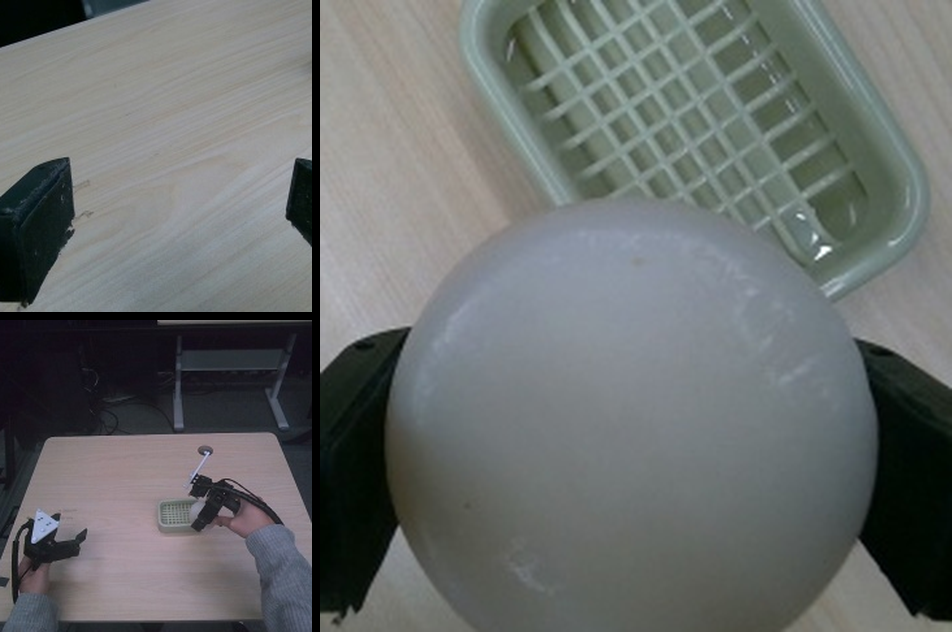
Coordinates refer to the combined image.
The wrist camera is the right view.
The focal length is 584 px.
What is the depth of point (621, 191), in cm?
17.0
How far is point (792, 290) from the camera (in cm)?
7.3
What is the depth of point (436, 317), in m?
0.075
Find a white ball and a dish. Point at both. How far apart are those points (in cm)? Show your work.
White ball: pixel (631, 429), depth ≈ 7.0 cm
Dish: pixel (699, 127), depth ≈ 16.8 cm
Offset across the image ≈ 7.6 cm
Depth offset = 16.8 - 7.0 = 9.8 cm
Distance = √(offset across the image² + depth offset²) = √(7.6² + 9.8²) = 12.4 cm
